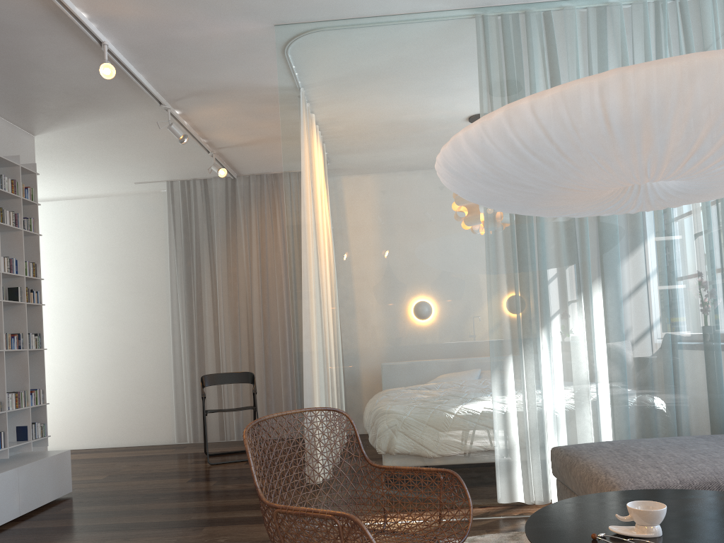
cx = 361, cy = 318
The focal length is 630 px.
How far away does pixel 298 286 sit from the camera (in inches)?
136

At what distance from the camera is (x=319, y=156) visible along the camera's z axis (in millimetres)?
3466

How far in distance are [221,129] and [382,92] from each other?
6.86ft

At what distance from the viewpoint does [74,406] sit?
6854mm

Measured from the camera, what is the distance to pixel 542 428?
132 inches

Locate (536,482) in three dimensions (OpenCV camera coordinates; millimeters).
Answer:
(937, 878, 3346)

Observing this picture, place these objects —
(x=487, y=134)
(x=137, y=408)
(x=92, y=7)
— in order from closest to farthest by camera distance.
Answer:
(x=487, y=134) → (x=92, y=7) → (x=137, y=408)

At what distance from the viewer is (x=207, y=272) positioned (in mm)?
6479

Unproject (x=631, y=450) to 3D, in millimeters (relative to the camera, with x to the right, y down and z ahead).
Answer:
(1190, 582, 2765)

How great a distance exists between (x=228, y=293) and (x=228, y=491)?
2.57 meters

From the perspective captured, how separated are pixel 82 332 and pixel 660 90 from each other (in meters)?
6.58

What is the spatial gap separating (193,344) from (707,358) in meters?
4.74

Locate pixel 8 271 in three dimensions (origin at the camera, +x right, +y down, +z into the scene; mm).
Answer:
(-2385, -319, 4213)

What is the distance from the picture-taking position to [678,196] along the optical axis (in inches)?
90.9

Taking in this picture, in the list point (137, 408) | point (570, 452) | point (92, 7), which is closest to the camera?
point (570, 452)

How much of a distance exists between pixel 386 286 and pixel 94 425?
478 centimetres

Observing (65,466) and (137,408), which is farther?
(137,408)

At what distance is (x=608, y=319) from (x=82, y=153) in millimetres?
4578

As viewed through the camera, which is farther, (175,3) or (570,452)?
(175,3)

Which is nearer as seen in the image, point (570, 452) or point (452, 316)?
point (570, 452)

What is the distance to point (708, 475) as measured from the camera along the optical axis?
2266 mm

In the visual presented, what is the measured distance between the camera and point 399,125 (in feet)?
11.3

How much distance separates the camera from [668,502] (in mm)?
1804
